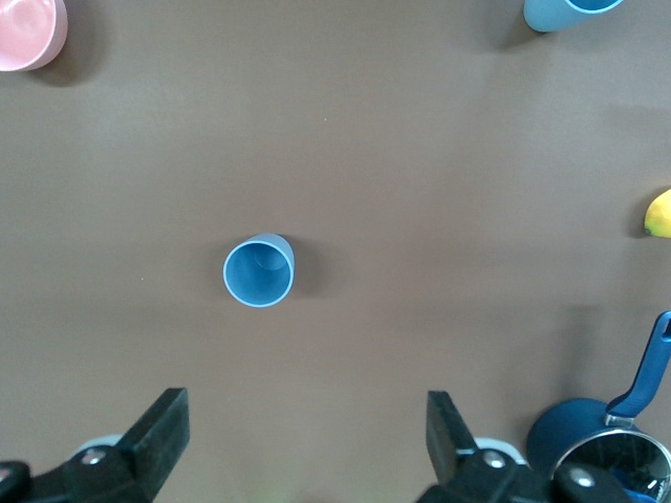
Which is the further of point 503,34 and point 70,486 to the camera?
point 503,34

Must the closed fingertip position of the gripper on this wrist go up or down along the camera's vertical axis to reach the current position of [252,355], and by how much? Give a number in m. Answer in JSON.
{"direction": "down", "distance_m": 0.092}

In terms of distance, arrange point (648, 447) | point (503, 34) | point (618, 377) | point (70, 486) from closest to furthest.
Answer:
point (70, 486), point (503, 34), point (648, 447), point (618, 377)

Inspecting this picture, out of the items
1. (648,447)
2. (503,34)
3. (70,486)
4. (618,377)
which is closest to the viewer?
(70,486)

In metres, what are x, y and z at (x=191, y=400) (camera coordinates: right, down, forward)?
(-0.224, 0.226, 0.617)

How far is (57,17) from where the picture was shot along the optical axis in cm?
46.2

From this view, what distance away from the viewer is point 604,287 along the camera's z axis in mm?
570

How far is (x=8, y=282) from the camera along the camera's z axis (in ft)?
1.881

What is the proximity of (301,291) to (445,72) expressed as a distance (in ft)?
1.127

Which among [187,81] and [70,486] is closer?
[70,486]

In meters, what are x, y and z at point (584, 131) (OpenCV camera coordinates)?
(0.319, -0.158, 0.521)

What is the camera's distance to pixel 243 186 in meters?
0.540

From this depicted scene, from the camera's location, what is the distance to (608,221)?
54.8 cm

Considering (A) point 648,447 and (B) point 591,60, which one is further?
(A) point 648,447

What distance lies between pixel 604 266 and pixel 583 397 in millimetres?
207

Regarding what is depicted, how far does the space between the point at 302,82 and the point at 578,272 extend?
1.497ft

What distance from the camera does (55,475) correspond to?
0.104 m

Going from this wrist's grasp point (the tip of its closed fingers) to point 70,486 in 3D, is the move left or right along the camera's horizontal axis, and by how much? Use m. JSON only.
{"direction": "left", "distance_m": 0.053}

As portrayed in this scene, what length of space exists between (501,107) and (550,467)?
49.1 centimetres

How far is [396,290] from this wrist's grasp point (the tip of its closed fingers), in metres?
0.420

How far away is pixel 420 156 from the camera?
20.85 inches

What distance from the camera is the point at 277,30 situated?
49.5cm

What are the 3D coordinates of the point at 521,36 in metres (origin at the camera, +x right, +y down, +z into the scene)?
(0.226, -0.267, 0.495)

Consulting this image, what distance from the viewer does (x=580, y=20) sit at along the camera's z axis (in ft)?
1.391

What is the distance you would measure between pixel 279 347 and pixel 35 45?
1.622ft

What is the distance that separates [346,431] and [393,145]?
1.421ft

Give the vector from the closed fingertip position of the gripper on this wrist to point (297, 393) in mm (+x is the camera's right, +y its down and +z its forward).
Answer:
(-51, 153, 449)
